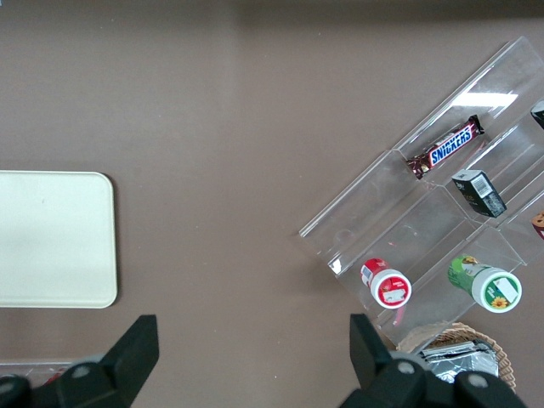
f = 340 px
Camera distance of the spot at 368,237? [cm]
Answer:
approx. 62 centimetres
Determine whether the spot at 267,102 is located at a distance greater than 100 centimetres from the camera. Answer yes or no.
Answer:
no
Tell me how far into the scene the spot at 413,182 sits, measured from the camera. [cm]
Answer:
approx. 61 centimetres
